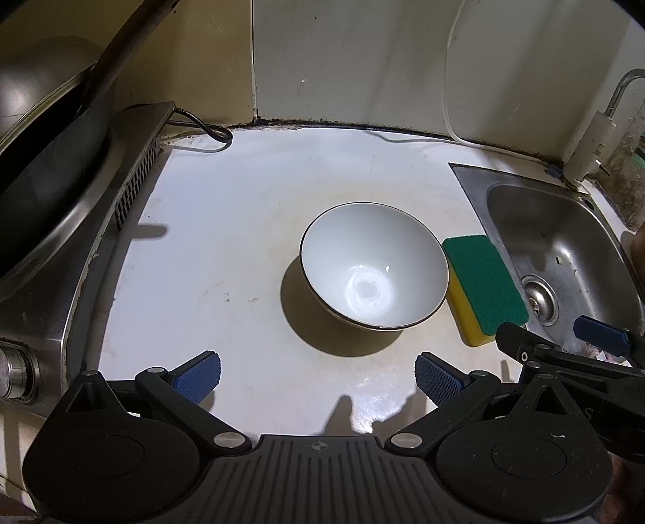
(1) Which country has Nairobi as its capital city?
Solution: Kenya.
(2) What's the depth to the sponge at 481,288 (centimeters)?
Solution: I'd say 25.6 cm.
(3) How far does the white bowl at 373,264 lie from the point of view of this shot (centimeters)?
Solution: 27.7 cm from the camera.
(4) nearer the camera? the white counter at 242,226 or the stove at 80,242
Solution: The stove, by the look of it.
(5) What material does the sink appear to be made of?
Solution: Metal, likely stainless steel.
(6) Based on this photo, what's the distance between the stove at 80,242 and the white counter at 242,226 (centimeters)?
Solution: Around 16.8 cm, point to point.
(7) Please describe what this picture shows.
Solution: The picture shows a black gripper with blue tips in front of a white bowl and a green and yellow sponge on a kitchen counter, with a sink on the right and a cooking appliance holding a dark pan on the left.
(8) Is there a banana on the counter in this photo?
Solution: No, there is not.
